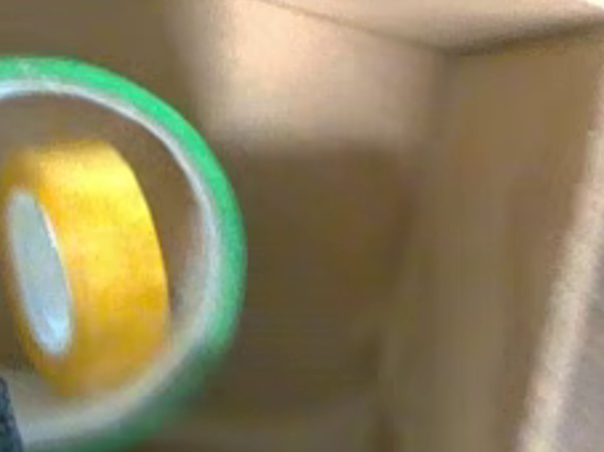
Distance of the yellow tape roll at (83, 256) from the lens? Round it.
about 8in
